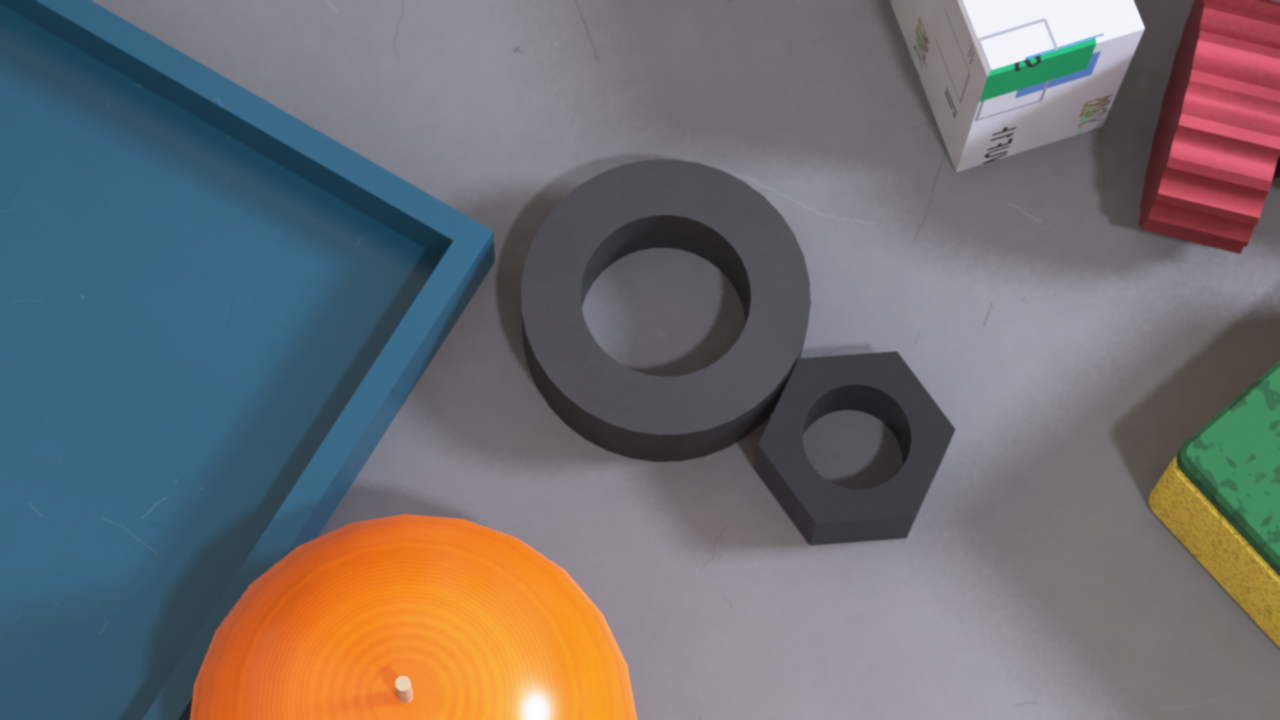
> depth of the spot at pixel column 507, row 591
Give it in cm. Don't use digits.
Fifty-seven centimetres
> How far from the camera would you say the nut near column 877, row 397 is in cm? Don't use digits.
Sixty-four centimetres
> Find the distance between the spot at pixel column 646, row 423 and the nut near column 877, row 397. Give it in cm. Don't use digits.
Four centimetres
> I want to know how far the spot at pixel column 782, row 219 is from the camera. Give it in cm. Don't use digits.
Sixty-four centimetres
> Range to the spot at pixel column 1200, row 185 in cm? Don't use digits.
Sixty-three centimetres
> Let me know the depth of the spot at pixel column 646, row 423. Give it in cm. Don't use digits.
Sixty-three centimetres
